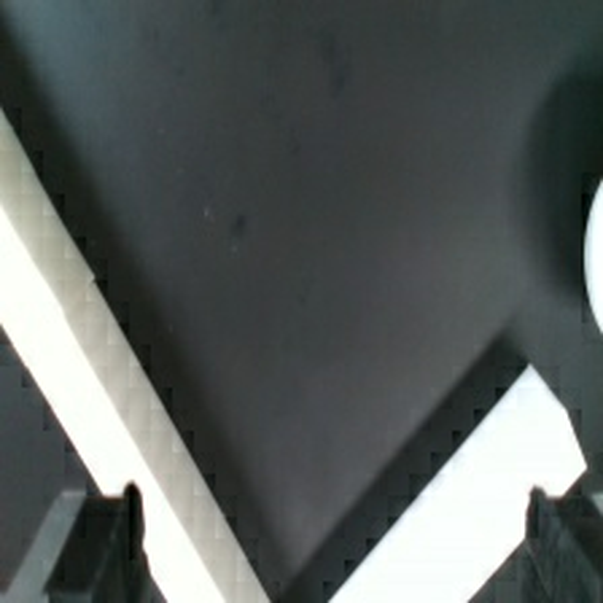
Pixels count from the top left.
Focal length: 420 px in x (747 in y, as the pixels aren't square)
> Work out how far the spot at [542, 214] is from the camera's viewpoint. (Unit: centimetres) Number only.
20.2
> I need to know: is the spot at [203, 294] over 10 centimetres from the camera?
yes
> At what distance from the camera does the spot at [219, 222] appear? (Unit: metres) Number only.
0.198
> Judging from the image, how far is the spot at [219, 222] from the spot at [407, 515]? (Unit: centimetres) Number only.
12.7
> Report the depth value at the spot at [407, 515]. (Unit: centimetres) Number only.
22.0
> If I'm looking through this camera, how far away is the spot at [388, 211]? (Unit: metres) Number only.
0.200
